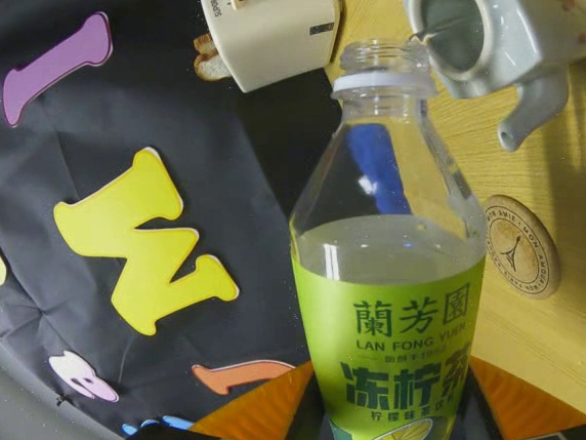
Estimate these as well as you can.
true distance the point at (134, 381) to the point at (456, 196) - 936 mm
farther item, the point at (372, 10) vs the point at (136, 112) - the point at (136, 112)
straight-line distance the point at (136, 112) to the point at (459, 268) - 631 mm
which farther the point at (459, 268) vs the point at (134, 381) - the point at (134, 381)
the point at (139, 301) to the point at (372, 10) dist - 680 mm
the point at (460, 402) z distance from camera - 100 mm
